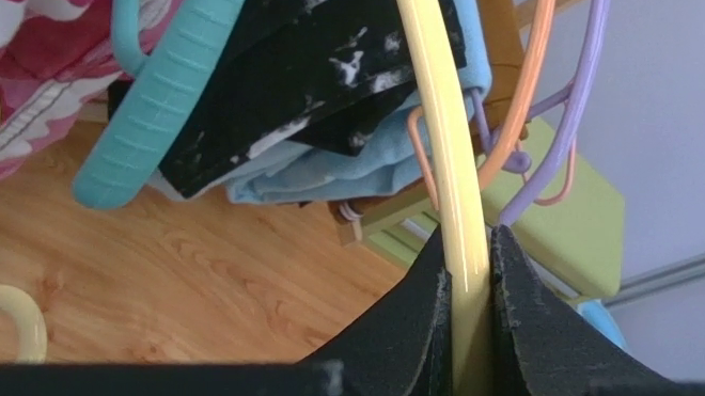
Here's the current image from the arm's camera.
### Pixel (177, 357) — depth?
Approx. 61.3 cm

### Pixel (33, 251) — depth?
Approx. 56.8 cm

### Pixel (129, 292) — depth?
Approx. 60.4 cm

